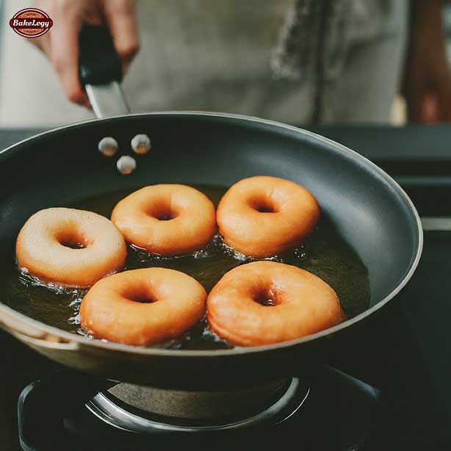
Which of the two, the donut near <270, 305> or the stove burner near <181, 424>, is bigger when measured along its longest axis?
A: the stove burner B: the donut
A

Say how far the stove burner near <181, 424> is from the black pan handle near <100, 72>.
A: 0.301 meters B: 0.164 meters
A

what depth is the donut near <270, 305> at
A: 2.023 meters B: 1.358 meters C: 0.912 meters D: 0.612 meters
D

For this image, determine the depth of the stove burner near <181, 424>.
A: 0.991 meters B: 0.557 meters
B

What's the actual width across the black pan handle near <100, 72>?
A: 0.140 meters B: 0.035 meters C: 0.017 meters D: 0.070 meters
B

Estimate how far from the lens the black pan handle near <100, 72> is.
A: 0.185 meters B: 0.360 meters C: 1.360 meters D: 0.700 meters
D

